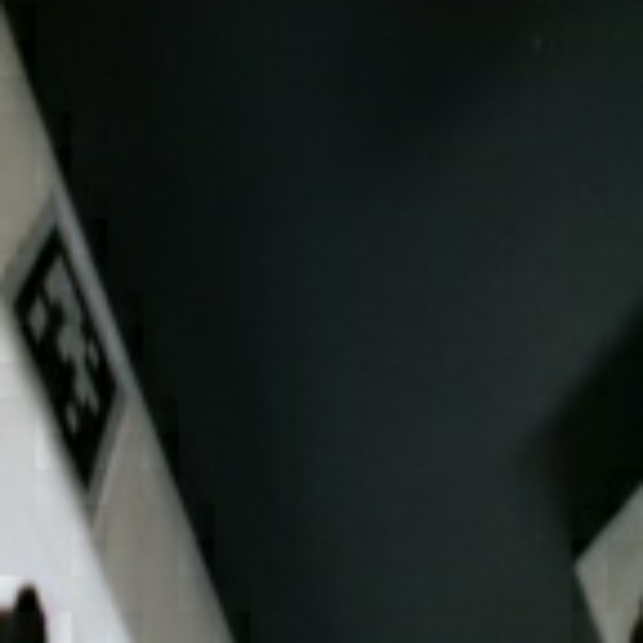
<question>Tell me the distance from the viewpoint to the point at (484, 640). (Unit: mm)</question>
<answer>149 mm</answer>
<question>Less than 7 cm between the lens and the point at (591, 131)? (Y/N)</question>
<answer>N</answer>
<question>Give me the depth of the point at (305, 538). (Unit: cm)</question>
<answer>14 cm</answer>
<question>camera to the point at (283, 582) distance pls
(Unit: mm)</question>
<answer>144 mm</answer>
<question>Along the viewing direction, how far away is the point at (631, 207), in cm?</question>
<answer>13 cm</answer>
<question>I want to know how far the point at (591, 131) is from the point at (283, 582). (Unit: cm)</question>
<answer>8 cm</answer>
